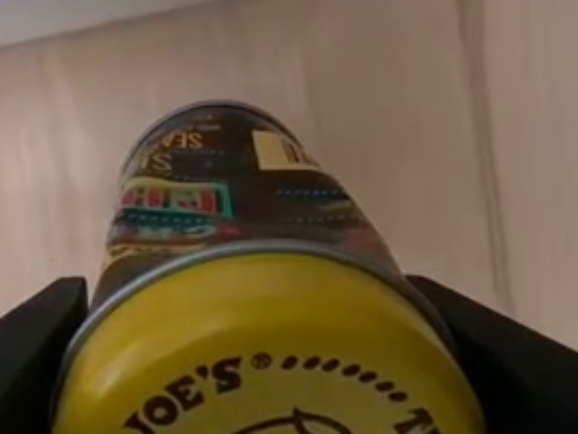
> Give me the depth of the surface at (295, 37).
Maybe 20.3 cm.
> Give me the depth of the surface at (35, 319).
Maybe 8.5 cm.
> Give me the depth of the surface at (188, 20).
Maybe 20.0 cm.
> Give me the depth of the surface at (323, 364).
Maybe 6.8 cm.
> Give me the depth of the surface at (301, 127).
Maybe 20.6 cm.
